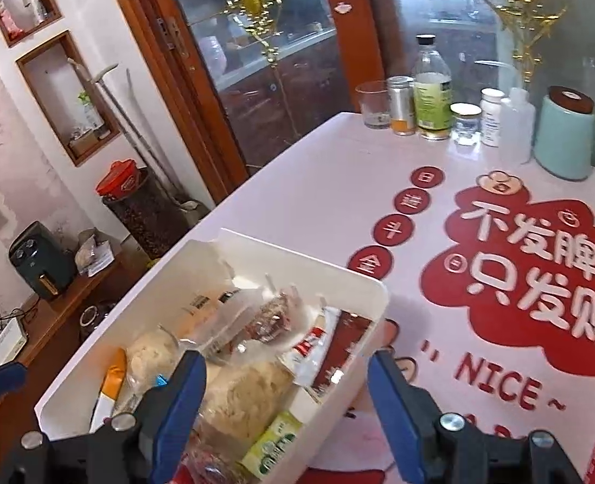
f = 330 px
Query: Distance of the surface at 57,190 from the lens?
a) 127.6 centimetres b) 74.4 centimetres c) 43.4 centimetres
Result: a)
Query: Need to know how much deeper the surface at 418,27 is than the surface at 298,380.
a) 49.7 centimetres b) 24.6 centimetres
Result: b)
Query: Now determine: the surface at 78,195 or the surface at 415,289, which is farther from the camera?
a) the surface at 415,289 b) the surface at 78,195
Result: b)
Query: How far into the scene is the surface at 50,313, counting from the camera?
a) 63.0 centimetres b) 111.5 centimetres
Result: b)
Query: Estimate the distance that separates the surface at 298,380 and the surface at 418,27.
a) 104.3 centimetres b) 65.4 centimetres
Result: b)
Query: Quick one: depth of the surface at 125,432?
a) 4.1 centimetres b) 6.7 centimetres
Result: b)
